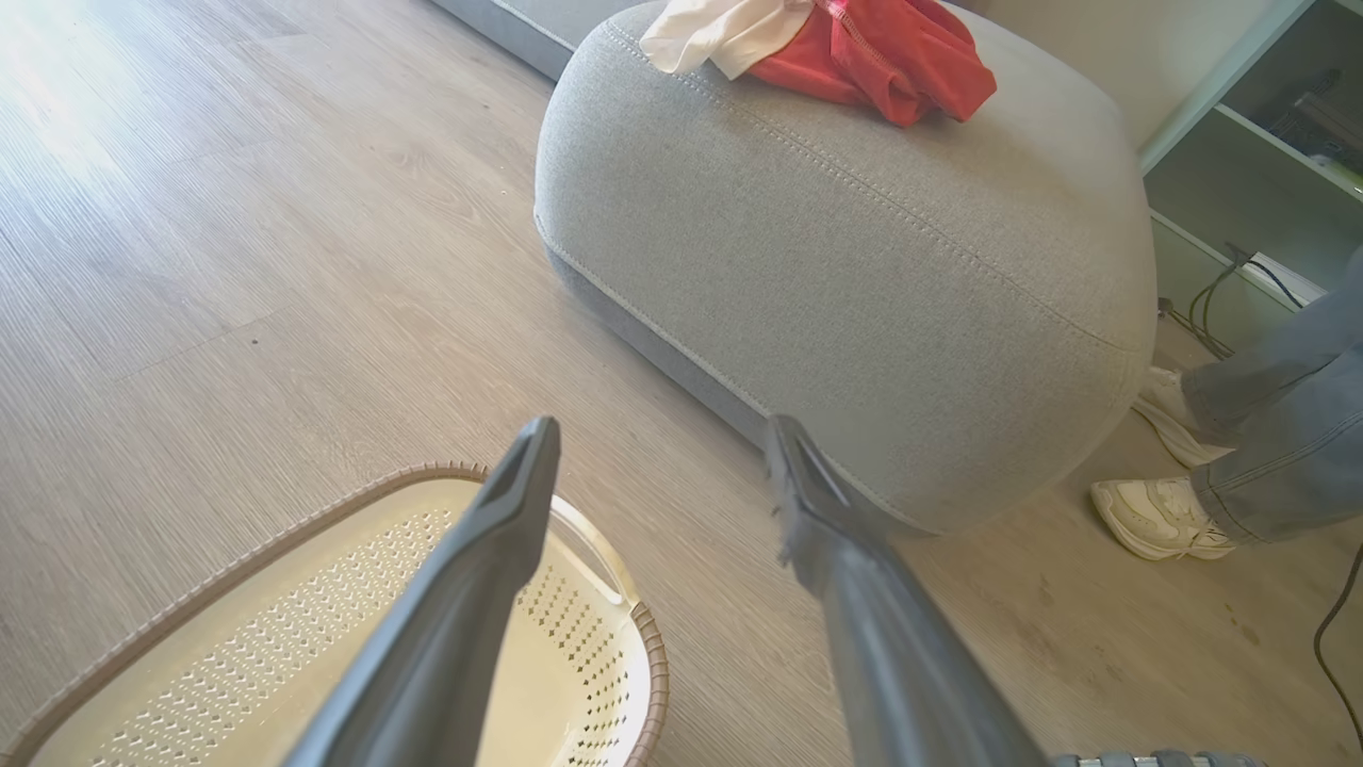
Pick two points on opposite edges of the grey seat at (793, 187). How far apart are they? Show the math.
Actual size ≈ 53.0 cm
Endpoints: (569, 63), (1141, 381)
Size in pixels = √((1141 - 569)² + (381 - 63)²) = 654 px
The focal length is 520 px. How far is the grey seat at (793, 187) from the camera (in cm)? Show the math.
Depth = focal length · actual size / size in pixels = 520 · 53.0 / 654 = 42.1 cm
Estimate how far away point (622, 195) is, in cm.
47.9
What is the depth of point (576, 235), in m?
0.540
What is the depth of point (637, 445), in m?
0.587
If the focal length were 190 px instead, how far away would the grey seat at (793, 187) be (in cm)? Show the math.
Depth = focal length · actual size / size in pixels = 190 · 53.0 / 654 = 15.4 cm
